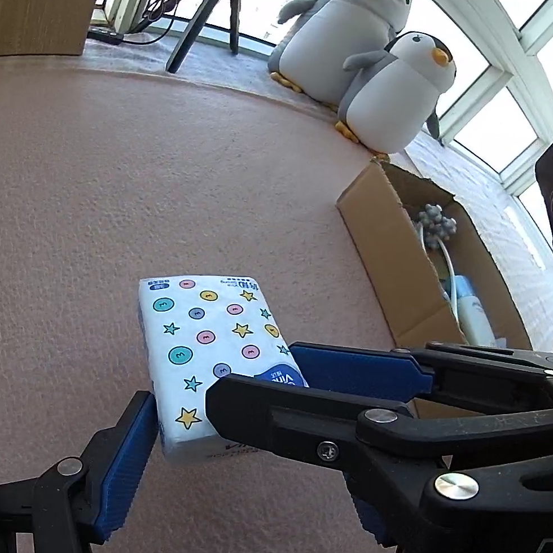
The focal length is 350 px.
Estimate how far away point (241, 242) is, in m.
0.249
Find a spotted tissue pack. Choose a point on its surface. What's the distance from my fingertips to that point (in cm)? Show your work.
Where the fingertips would meet: pixel (243, 396), depth ~ 13.1 cm
Spotted tissue pack: pixel (209, 327), depth ~ 12.8 cm
Ahead = object depth - fingertip depth = 12.8 - 13.1 = -0.3 cm
Right of the fingertips ~ -1.3 cm
Down from the fingertips ~ -2.7 cm
Total distance = sqrt(ahead**2 + right**2 + down**2) = sqrt((-0.3)**2 + (-1.3)**2 + (-2.7)**2) = 3.0 cm
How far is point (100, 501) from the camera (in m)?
0.064
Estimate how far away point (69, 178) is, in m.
0.210
